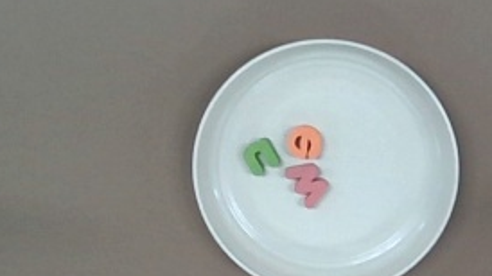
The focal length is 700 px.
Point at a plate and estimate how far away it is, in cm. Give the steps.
Position in the image: (385, 158)
Edge pixels: (194, 168), (458, 168)
Size in pixels = 458 - 194 = 264 px
True size ≈ 19.8 cm
Distance from the camera = focal length * true size / size in pixels = 700 * 19.8 / 264 = 52.5 cm
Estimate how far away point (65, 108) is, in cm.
53.3
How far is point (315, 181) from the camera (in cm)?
54.0
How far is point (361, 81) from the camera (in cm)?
52.0
